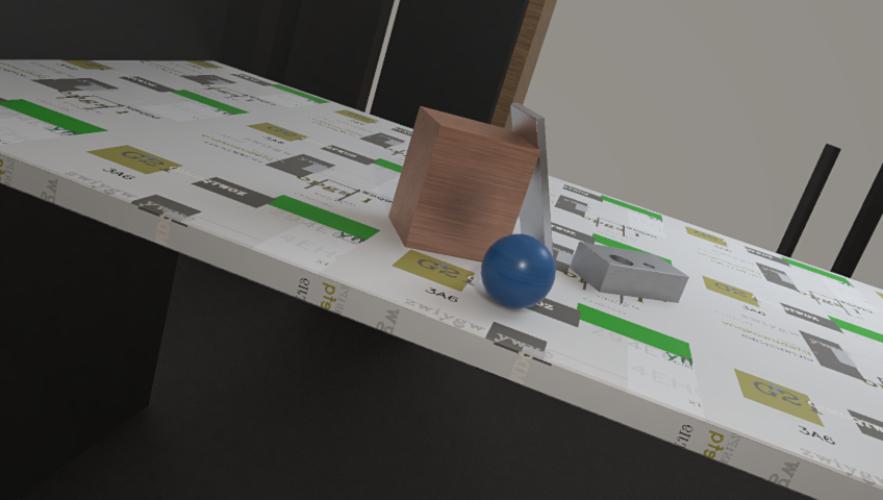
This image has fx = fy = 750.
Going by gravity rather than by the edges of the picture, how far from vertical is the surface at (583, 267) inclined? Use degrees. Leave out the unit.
0
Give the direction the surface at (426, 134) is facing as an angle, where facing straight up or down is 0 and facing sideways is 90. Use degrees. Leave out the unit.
90
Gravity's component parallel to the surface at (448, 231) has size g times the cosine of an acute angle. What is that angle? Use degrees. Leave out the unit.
0
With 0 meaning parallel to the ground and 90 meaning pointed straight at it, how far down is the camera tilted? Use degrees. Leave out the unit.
17
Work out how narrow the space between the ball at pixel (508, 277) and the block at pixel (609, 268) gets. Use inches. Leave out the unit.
5.0
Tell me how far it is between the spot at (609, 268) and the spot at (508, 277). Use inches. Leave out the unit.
7.6
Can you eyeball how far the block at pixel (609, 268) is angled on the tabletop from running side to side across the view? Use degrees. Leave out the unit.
22
